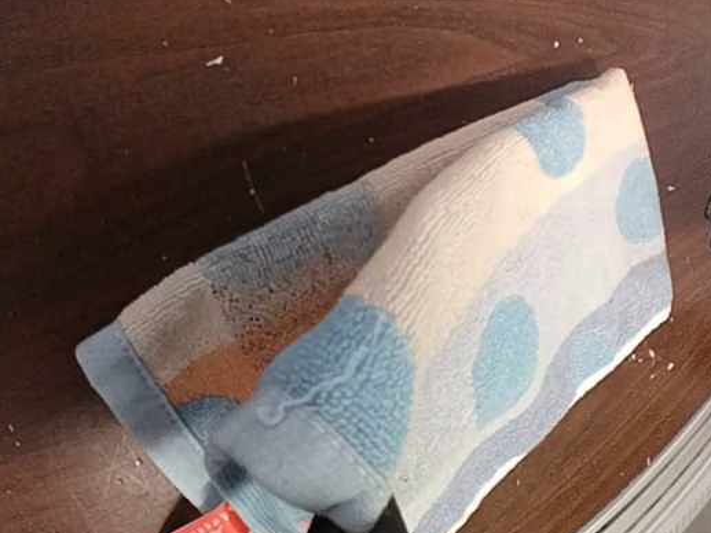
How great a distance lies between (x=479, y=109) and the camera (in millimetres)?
177

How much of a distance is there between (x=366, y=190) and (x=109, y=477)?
128mm

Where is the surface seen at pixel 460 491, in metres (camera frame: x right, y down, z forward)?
(0.038, 0.082, 0.153)

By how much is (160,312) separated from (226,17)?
9.9 centimetres

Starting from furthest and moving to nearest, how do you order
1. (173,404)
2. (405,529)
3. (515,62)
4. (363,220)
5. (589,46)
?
1. (589,46)
2. (515,62)
3. (363,220)
4. (173,404)
5. (405,529)

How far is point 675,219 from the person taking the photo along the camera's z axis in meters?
0.245

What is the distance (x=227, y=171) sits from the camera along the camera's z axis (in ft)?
0.462

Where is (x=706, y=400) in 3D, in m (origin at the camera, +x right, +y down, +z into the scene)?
(0.285, 0.108, 0.290)

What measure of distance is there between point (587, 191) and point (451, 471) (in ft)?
0.417

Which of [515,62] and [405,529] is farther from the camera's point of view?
[515,62]

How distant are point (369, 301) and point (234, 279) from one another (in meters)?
0.042

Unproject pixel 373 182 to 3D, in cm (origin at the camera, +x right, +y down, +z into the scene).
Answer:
(0.5, -2.6, 14.0)

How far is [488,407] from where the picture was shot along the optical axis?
0.154 meters

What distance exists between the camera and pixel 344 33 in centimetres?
15.2

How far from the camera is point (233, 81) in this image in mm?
139

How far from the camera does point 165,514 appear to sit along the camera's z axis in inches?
5.44

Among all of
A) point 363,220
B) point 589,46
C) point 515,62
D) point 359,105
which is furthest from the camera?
point 589,46

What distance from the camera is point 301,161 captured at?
5.91 inches

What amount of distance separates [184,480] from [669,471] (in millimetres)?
342

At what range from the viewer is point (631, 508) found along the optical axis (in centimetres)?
25.7

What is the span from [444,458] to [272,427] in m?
0.086

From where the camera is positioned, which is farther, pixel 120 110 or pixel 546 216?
pixel 546 216

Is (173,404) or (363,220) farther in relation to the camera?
(363,220)
